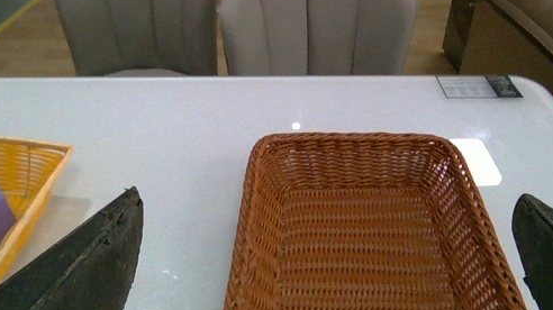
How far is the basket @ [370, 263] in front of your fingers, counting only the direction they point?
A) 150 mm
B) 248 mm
B) 248 mm
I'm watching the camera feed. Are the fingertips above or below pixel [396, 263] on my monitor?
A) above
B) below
A) above
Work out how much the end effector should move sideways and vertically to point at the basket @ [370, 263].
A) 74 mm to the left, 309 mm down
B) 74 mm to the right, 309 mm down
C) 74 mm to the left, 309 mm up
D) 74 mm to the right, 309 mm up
B) 74 mm to the right, 309 mm down
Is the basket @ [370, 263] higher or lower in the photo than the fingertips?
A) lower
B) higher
A) lower
